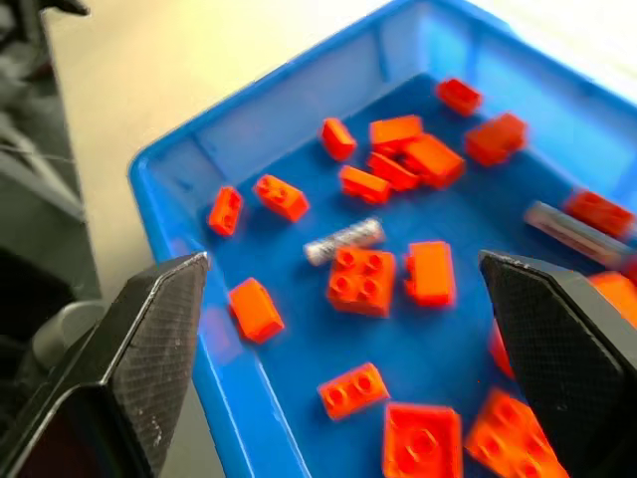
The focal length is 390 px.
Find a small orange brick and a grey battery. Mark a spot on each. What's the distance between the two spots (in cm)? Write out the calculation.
Small orange brick: at (359, 387), depth ≈ 18.4 cm
Grey battery: at (365, 233), depth ≈ 22.4 cm
Offset in the image plane ≈ 7.4 cm
Depth offset = 22.4 - 18.4 = 4.0 cm
Distance = sqrt(offset in the image plane^2 + depth offset^2) = sqrt(7.4^2 + 4.0^2) = 8.4 cm
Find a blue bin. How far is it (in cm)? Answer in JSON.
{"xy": [376, 70], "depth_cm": 27.9}
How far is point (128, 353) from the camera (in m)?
0.060
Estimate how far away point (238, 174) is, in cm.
28.5
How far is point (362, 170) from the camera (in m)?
0.264
